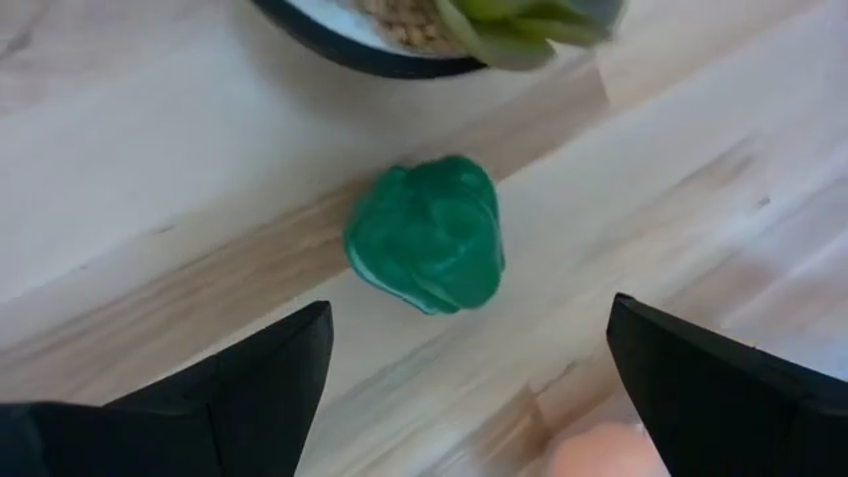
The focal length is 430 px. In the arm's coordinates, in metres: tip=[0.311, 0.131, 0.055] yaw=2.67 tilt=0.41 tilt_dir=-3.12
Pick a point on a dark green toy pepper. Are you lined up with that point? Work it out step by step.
Dark green toy pepper: pixel (422, 233)
Where the gripper would land: (433, 294)
Error right in the picture ≈ -0.006 m
Error up in the picture ≈ 0.021 m
Picture right, in the arm's axes = (cos(yaw), sin(yaw)) = (cos(2.67), sin(2.67)) = (-0.891, 0.454)
Picture up, in the arm's axes = (-sin(yaw), cos(yaw)) = (-0.454, -0.891)
Move = error right × picture right + error up × picture up = -0.006 × (-0.891, 0.454) + 0.021 × (-0.454, -0.891) = (-0.004, -0.021) m
Goal = tip + move = (0.311, 0.131) + (-0.004, -0.021) = (0.307, 0.110) m
Distance to move = √((-0.004)² + (-0.021)²) = 0.021 m
Lined up (within 0.02 m)? 0.021 ≥ 0.02, so no
